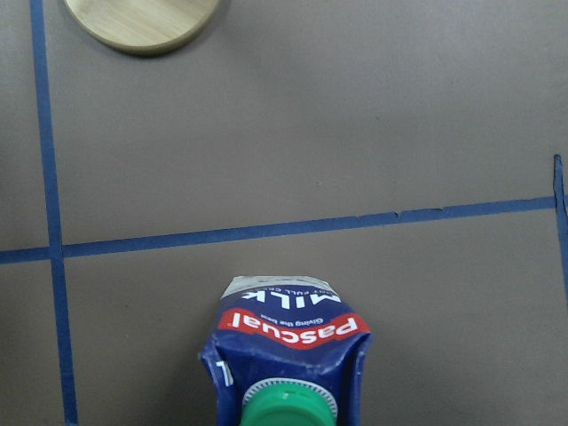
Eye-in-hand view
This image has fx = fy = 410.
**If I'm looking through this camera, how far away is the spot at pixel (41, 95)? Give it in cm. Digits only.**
31.9

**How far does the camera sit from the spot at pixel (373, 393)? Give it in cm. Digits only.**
32.2

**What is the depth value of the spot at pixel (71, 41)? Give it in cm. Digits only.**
32.2

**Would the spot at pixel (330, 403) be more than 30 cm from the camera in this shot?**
No.

